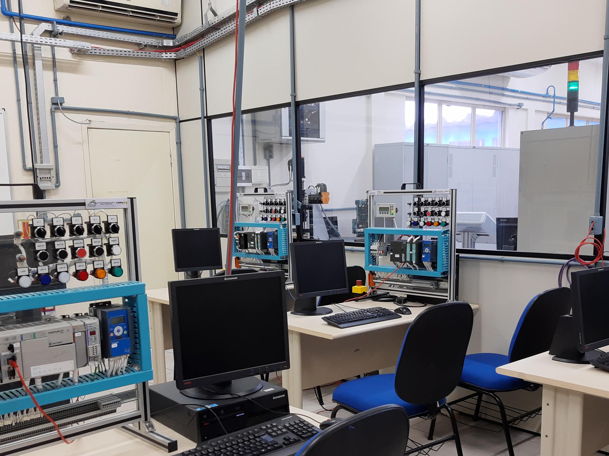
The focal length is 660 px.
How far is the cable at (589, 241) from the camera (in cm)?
346.5
